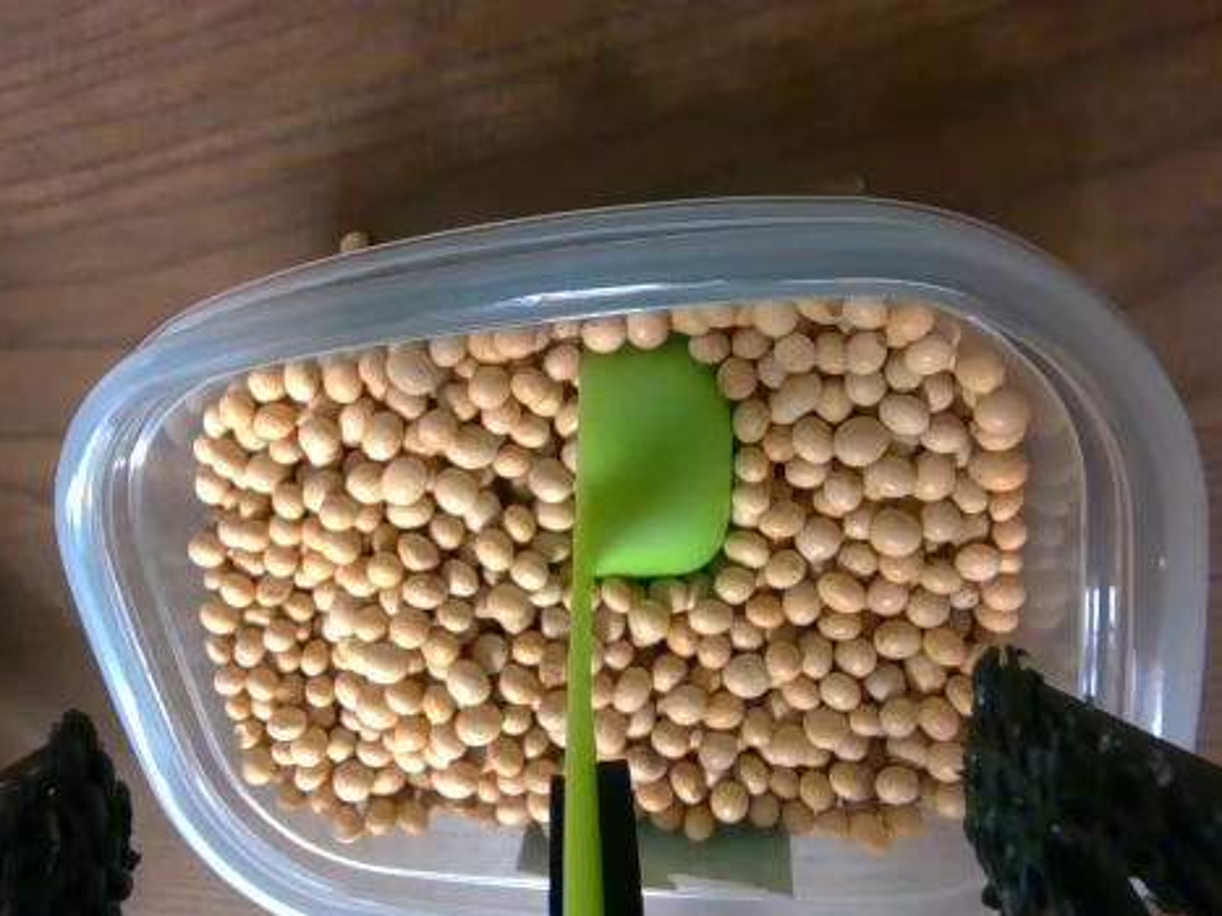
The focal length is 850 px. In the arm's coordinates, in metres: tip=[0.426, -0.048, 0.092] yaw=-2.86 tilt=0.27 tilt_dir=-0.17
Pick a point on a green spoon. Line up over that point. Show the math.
Green spoon: pixel (652, 519)
Spot straight below the gripper: (588, 585)
Error right in the image ~ 0.010 m
Error up in the image ~ 0.015 m
Image right, in the arm's axes = (cos(yaw), sin(yaw)) = (cos(-2.86), sin(-2.86)) = (-0.961, -0.278)
Image up, in the arm's axes = (-sin(yaw), cos(yaw)) = (0.278, -0.961)
Move = error right * image right + error up * image up = 0.010 * (-0.961, -0.278) + 0.015 * (0.278, -0.961) = (-0.005, -0.017) m
Target = tip + move = (0.426, -0.048) + (-0.005, -0.017) = (0.421, -0.065) m
Length of the move = sqrt((-0.005)**2 + (-0.017)**2) = 0.018 m
Already lined up (within 0.02 m)? 0.018 < 0.02, so yes
